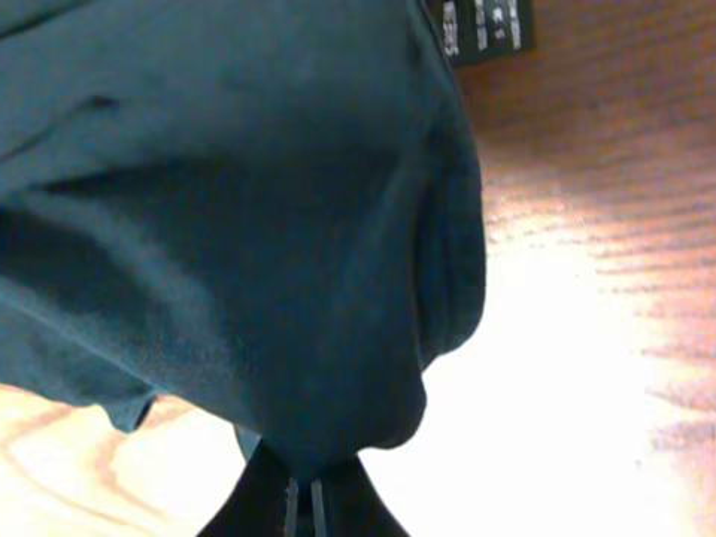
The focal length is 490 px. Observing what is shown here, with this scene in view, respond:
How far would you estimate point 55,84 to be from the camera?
18.2 centimetres

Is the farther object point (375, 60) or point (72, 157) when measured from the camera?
point (72, 157)

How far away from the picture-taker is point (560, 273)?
0.148 m

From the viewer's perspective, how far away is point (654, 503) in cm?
15.6

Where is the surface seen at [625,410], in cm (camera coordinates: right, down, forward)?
(7.9, 4.2, 15.2)

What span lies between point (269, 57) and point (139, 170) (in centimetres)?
7.1

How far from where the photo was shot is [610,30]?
12.9 centimetres

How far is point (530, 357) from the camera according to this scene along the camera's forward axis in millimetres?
157

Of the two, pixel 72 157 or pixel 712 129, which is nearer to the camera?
pixel 712 129

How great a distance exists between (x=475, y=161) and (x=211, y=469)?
181 millimetres

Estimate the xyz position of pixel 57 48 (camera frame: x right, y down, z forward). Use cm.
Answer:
(-11.7, -8.6, 17.6)

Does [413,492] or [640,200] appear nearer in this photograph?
[640,200]

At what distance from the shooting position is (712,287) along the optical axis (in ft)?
0.447

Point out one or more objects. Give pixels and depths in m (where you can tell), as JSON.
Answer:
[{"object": "label", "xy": [481, 30], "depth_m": 0.138}, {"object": "fabric", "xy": [206, 224]}]

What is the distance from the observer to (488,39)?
0.138 m

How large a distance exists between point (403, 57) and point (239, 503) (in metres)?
0.126

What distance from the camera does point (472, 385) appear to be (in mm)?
167

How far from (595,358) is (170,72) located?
6.65 inches
